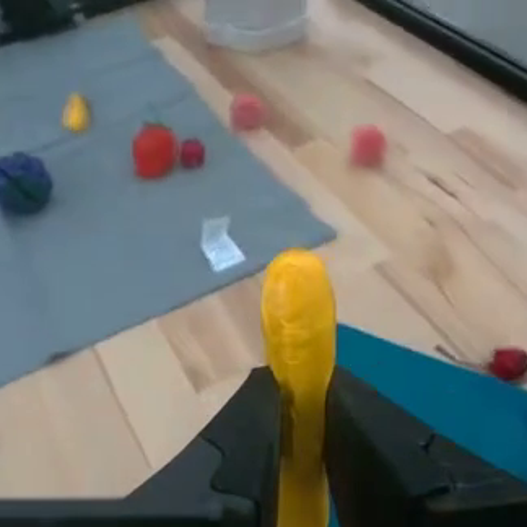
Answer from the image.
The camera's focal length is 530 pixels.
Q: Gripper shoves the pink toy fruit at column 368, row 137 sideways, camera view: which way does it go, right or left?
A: right
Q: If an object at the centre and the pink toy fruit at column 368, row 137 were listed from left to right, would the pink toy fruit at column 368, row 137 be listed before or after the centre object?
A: after
